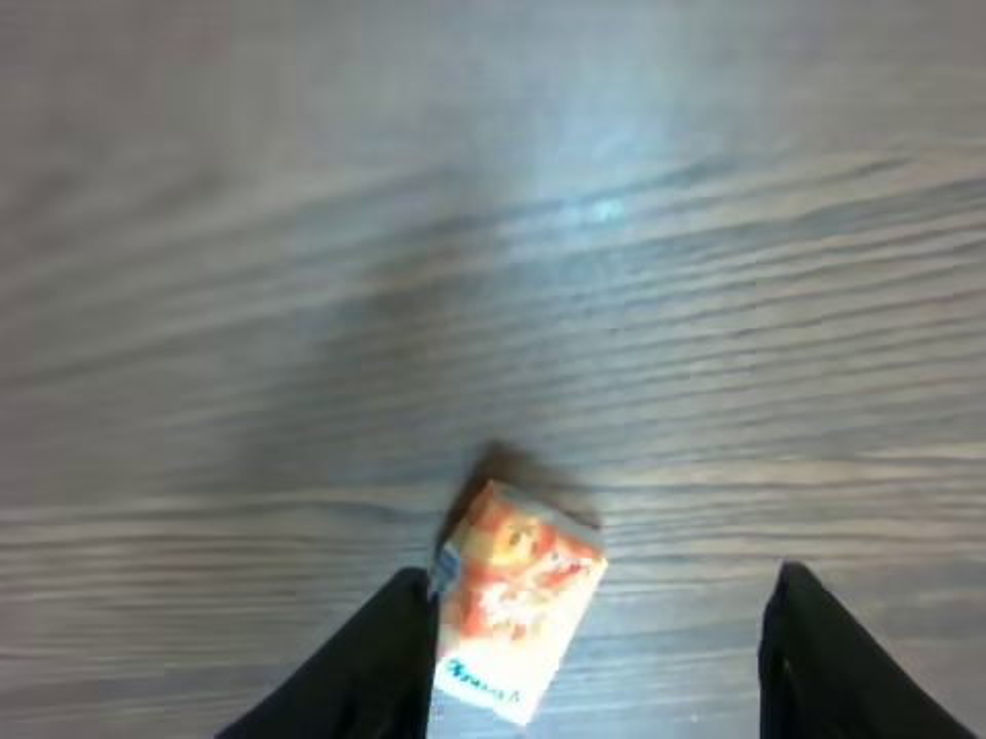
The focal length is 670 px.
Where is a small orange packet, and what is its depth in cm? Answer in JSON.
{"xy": [520, 561], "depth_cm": 23.9}
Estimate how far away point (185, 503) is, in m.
0.252
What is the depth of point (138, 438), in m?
0.246
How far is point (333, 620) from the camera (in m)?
0.266
